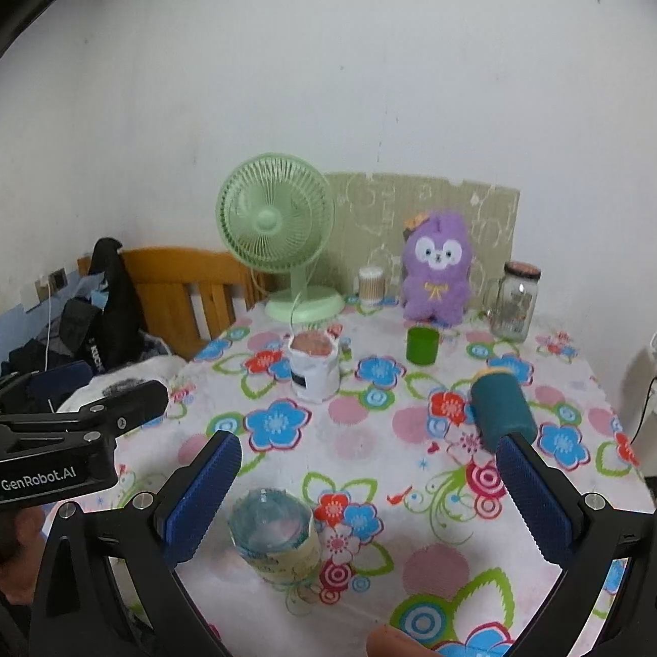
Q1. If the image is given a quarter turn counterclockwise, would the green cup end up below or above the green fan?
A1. above

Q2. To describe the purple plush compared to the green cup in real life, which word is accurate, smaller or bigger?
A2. bigger

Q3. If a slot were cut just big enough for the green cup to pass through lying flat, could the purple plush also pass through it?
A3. no

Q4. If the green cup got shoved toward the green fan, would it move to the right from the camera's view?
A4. no

